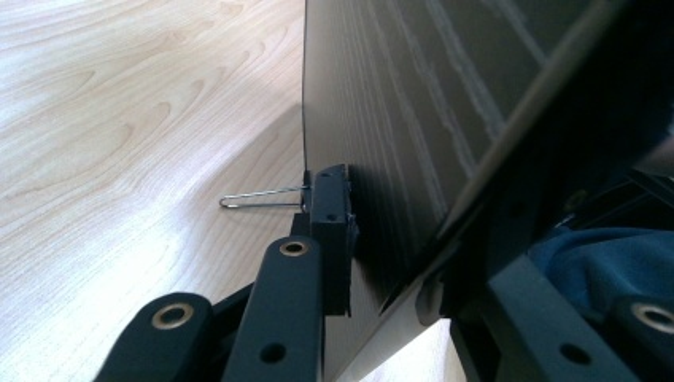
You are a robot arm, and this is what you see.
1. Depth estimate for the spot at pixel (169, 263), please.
239 millimeters
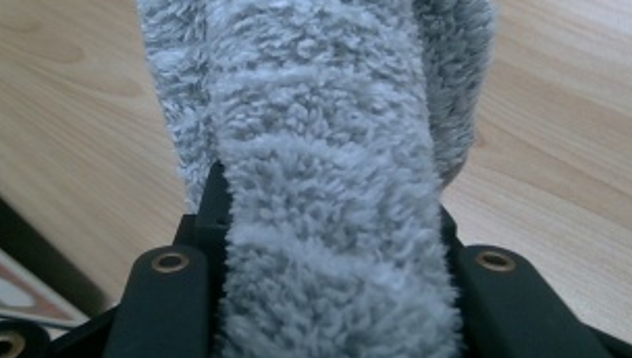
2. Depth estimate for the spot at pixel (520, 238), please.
194 millimeters
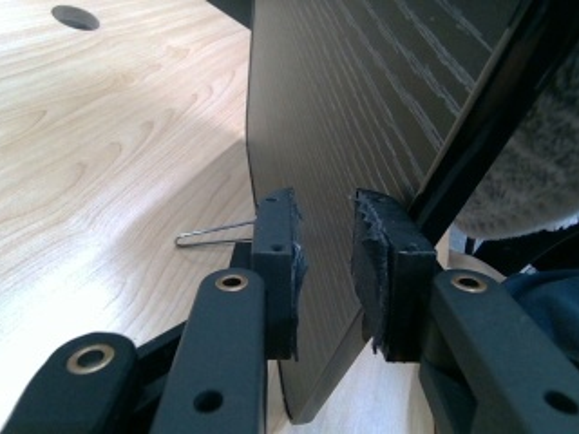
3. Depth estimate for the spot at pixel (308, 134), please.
204 millimeters
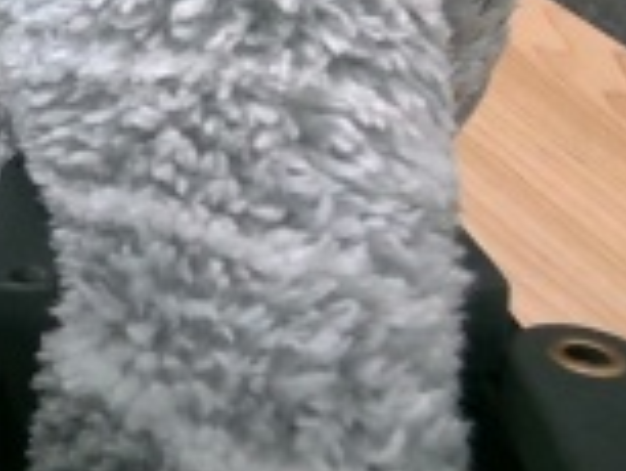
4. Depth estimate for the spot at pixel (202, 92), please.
71 millimeters
